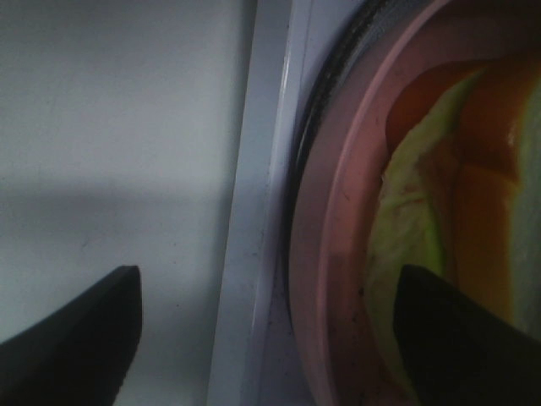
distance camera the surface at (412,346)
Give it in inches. Roughly 4.3 inches.
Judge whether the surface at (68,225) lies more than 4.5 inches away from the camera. Yes.
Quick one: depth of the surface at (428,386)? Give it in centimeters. Roughly 10.2 centimeters.
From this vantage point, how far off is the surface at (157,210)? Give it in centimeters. Roughly 18.6 centimeters.
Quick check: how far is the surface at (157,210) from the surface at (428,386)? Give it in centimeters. Roughly 12.7 centimeters.
